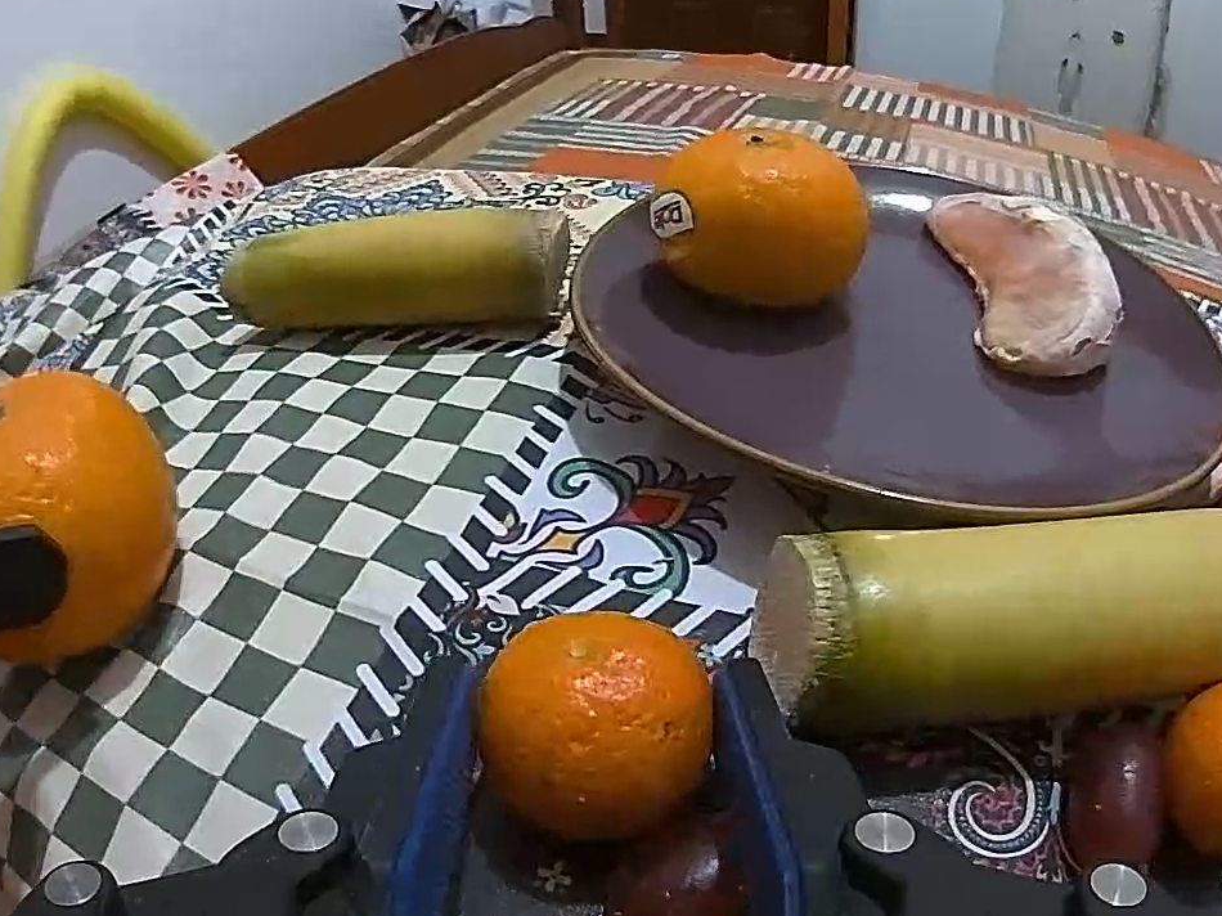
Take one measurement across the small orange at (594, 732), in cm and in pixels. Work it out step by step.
Real span ≈ 3.5 cm
Opposite edges: (594, 611), (594, 843)
Apparent span = 843 - 611 = 232 px
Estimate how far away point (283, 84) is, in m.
1.426
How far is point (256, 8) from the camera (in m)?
1.283
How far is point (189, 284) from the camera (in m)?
0.274
